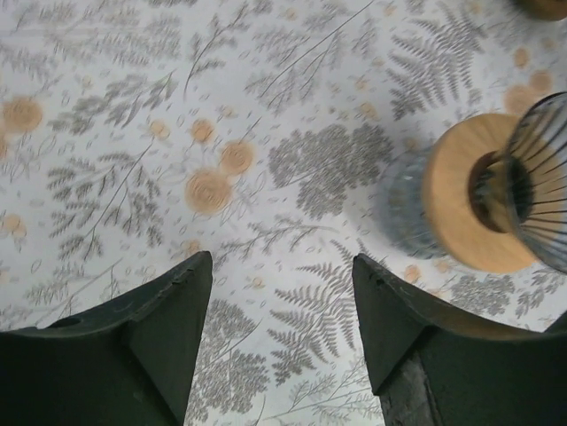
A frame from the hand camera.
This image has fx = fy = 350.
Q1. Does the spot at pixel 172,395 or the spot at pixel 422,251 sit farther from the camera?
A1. The spot at pixel 422,251.

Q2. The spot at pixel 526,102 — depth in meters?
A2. 0.398 metres.

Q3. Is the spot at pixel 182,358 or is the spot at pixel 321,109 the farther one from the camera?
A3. The spot at pixel 321,109.

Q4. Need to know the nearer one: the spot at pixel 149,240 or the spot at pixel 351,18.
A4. The spot at pixel 149,240.

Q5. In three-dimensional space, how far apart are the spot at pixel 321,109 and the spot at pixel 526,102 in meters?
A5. 0.255 metres.

